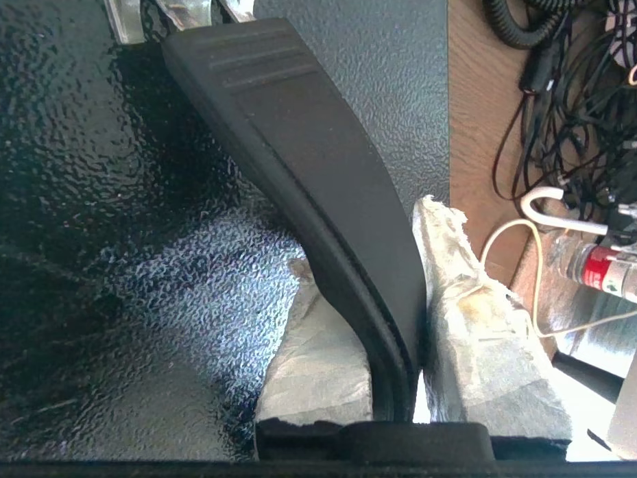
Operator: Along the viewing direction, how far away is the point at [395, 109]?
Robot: The camera is 41.1cm from the point at [395, 109].
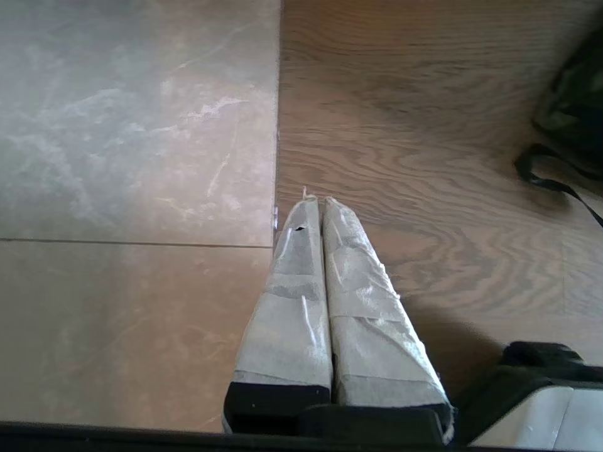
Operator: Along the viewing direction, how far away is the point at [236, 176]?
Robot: The camera is 63.0cm from the point at [236, 176].
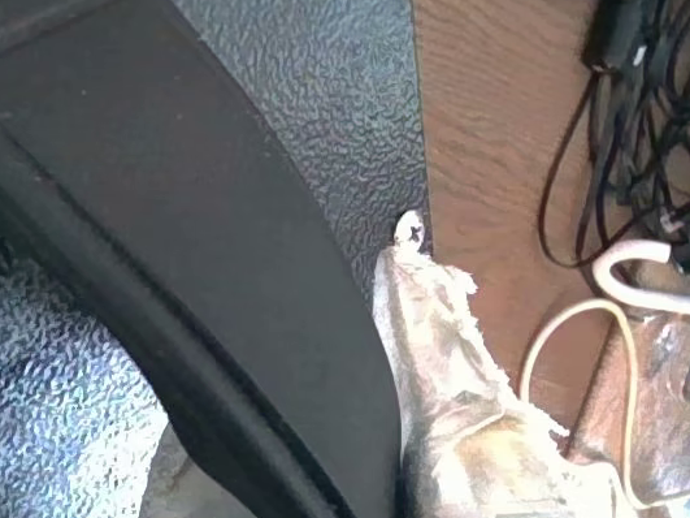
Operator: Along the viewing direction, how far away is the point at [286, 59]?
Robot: The camera is 43.1cm from the point at [286, 59].
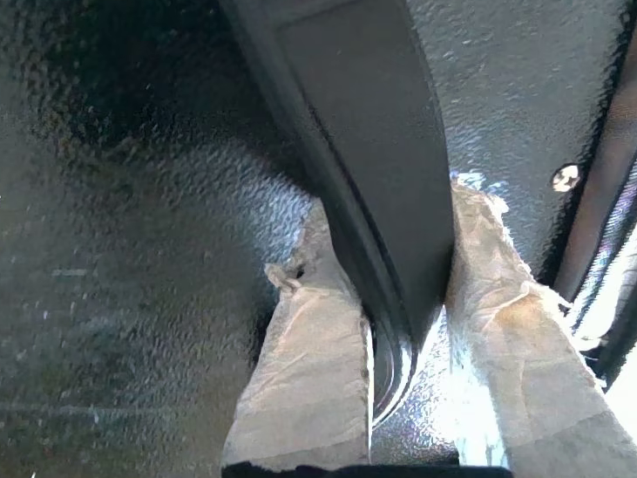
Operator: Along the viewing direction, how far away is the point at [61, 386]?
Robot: The camera is 32.1cm from the point at [61, 386].
